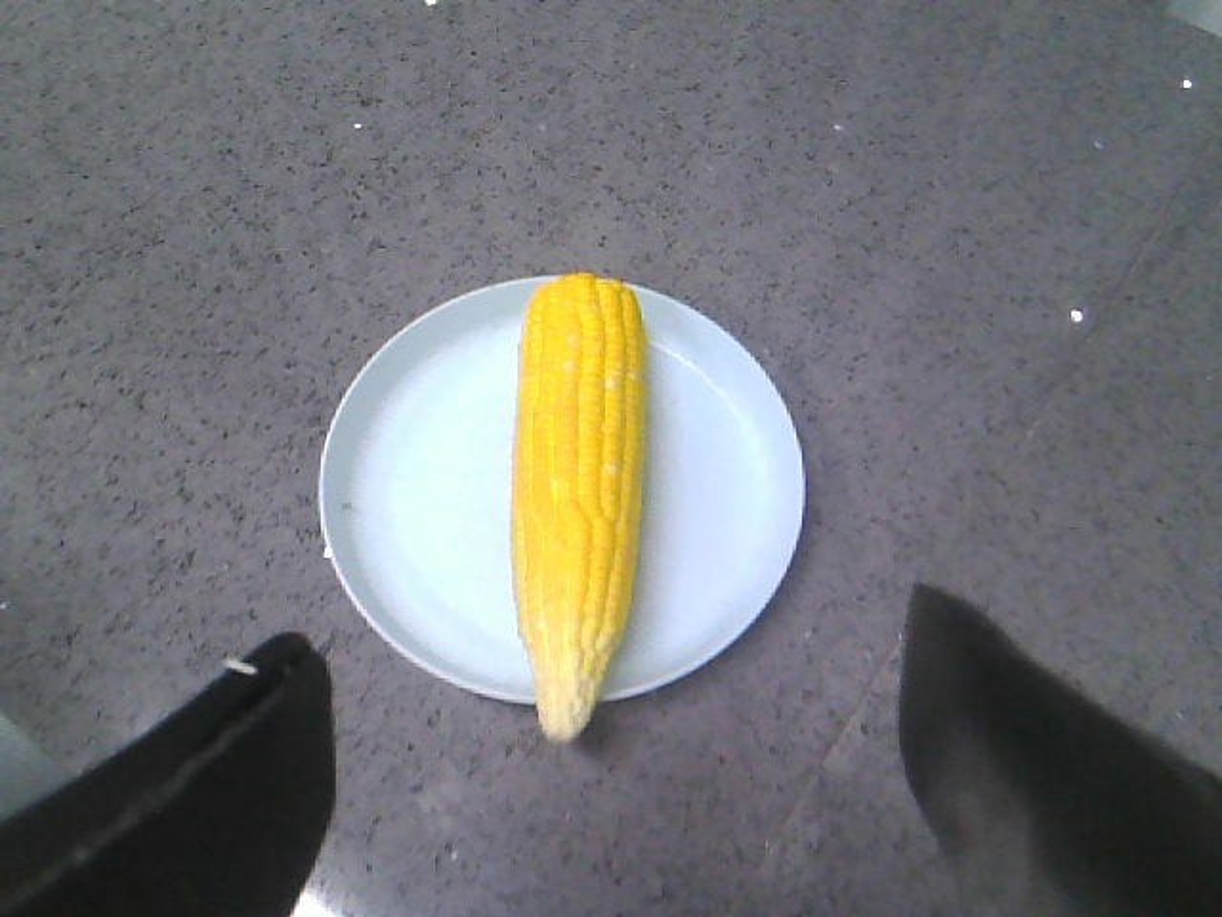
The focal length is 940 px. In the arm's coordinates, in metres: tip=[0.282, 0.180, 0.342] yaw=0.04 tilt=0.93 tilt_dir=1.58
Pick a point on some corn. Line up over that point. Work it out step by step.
Corn: at (579, 447)
Going straight down, the gripper lands at: (606, 908)
Gap right in the image ≈ -0.009 m
Gap up in the image ≈ 0.136 m
Image right, in the arm's axes = (cos(yaw), sin(yaw)) = (cos(0.04), sin(0.04)) = (0.999, 0.040)
Image up, in the arm's axes = (-sin(yaw), cos(yaw)) = (-0.040, 0.999)
Move = gap right × image right + gap up × image up = -0.009 × (0.999, 0.040) + 0.136 × (-0.040, 0.999) = (-0.014, 0.136) m
Target = tip + move = (0.282, 0.180) + (-0.014, 0.136) = (0.268, 0.316) m
Distance to move = √((-0.014)² + 0.136²) = 0.137 m
Lined up before moving (within 0.02 m)? 0.137 ≥ 0.02, so no
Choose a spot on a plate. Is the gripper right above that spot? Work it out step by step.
Plate: at (417, 453)
Going straight down, the gripper lands at: (606, 908)
Gap right in the image ≈ -0.075 m
Gap up in the image ≈ 0.162 m
Image right, in the arm's axes = (cos(yaw), sin(yaw)) = (cos(0.04), sin(0.04)) = (0.999, 0.040)
Image up, in the arm's axes = (-sin(yaw), cos(yaw)) = (-0.040, 0.999)
Move = gap right × image right + gap up × image up = -0.075 × (0.999, 0.040) + 0.162 × (-0.040, 0.999) = (-0.081, 0.159) m
Target = tip + move = (0.282, 0.180) + (-0.081, 0.159) = (0.201, 0.339) m
Distance to move = √((-0.081)² + 0.159²) = 0.178 m
Lined up (within 0.02 m)? 0.178 ≥ 0.02, so no
